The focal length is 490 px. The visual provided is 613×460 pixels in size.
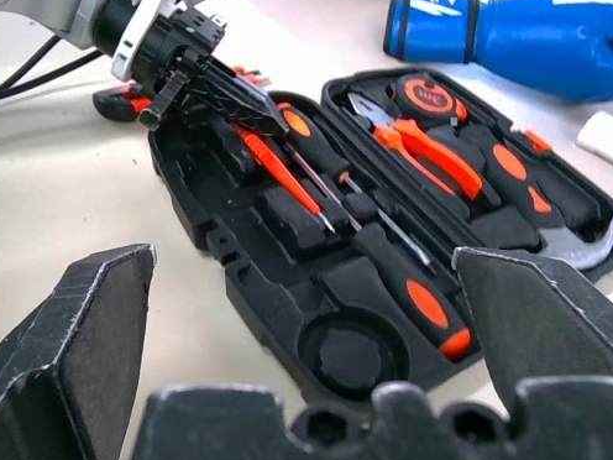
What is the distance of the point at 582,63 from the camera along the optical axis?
0.449 meters

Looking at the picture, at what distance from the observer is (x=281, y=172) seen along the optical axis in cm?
31.3

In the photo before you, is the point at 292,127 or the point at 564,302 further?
the point at 292,127

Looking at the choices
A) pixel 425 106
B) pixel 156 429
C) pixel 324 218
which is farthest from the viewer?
pixel 425 106

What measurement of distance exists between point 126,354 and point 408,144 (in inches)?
12.48

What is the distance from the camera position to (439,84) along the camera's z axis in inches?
17.48

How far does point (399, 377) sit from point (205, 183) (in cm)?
16.5

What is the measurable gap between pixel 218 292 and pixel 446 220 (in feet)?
0.490

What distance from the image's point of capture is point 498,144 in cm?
38.4

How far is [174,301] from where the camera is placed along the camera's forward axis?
0.822 feet

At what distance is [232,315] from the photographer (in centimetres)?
25.1

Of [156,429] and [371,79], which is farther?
[371,79]

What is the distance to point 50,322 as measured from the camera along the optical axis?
0.203 feet

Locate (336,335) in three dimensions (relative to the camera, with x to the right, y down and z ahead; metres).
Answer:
(0.015, 0.053, 0.244)

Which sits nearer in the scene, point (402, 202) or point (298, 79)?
point (402, 202)

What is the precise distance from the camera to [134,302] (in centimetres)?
8.6

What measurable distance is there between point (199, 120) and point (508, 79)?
32.7cm

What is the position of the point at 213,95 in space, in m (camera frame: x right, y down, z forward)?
(-0.060, -0.087, 0.313)

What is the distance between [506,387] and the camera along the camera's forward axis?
8.5 cm

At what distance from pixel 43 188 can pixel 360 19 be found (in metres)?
0.385

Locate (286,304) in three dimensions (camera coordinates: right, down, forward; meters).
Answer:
(-0.010, 0.038, 0.244)

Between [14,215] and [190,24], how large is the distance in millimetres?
155

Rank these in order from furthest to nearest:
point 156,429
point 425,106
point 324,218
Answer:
point 425,106 → point 324,218 → point 156,429
